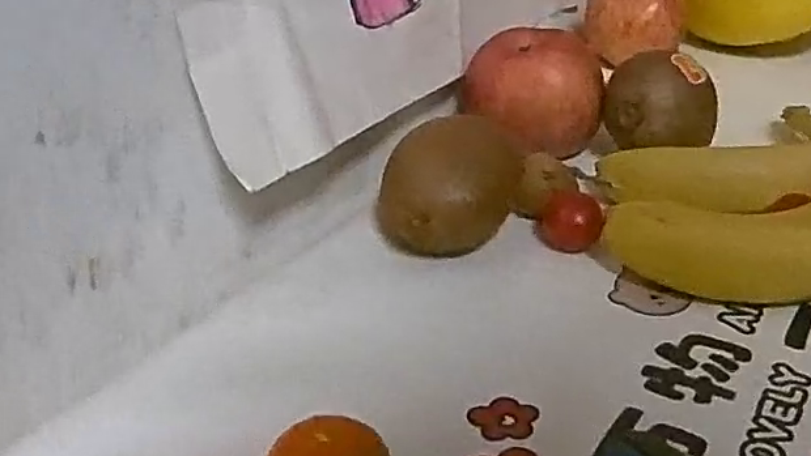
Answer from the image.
If the cherry tomato @ 574,220 shifted slightly right in the frame, would the horizontal distance between the cherry tomato @ 574,220 and the kiwi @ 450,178 shrink? -> no
Is the cherry tomato @ 574,220's pixel x-coordinate less than half the image width? -> no
